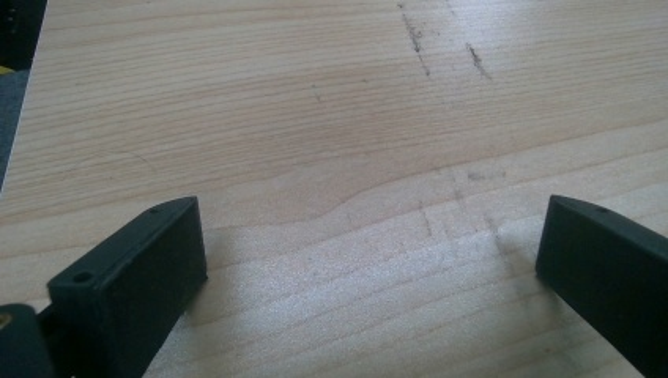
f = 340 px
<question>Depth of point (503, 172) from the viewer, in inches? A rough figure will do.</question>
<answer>It's 4 in away.</answer>
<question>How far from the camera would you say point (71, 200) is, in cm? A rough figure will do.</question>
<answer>The depth is 11 cm.</answer>
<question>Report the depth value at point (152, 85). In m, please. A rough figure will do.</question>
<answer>Close to 0.13 m.</answer>
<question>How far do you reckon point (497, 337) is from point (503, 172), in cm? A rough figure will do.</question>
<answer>Roughly 5 cm.</answer>
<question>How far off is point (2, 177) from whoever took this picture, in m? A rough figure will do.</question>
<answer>It's roughly 0.12 m from the lens.</answer>
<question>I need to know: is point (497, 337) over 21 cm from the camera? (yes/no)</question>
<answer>no</answer>
